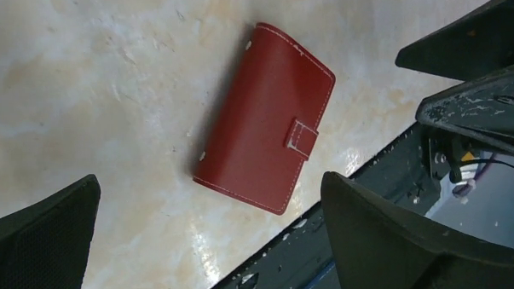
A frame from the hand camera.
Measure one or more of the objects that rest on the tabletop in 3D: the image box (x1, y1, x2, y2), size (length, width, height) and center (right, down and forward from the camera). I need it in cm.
red leather wallet: [193, 23, 335, 215]; [10.3, 6.9, 2.5]; [0.5, -1.4, 24.0] cm

